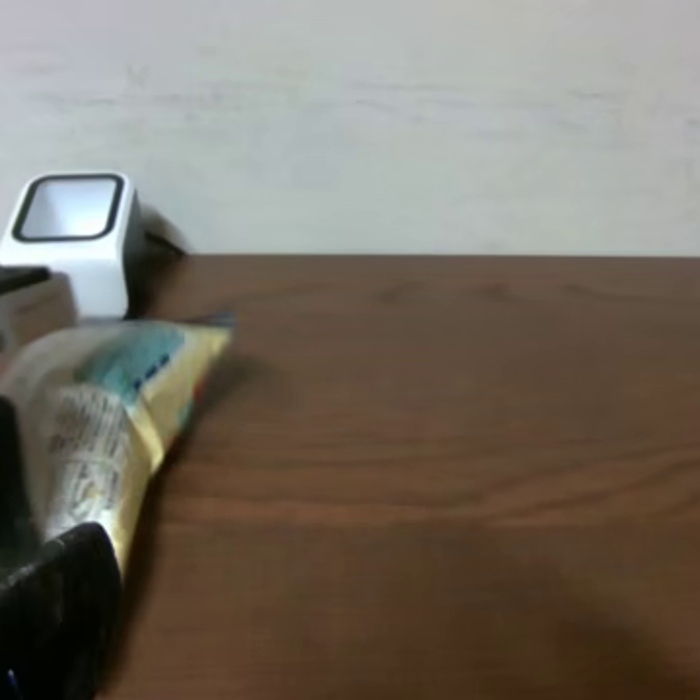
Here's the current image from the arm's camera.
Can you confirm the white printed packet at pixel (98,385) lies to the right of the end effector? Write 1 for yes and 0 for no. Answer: 0
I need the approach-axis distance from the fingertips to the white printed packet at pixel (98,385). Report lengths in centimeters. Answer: roughly 19.9 cm
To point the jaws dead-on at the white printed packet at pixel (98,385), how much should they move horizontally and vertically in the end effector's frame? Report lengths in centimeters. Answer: 16.3 cm left, 7.4 cm down
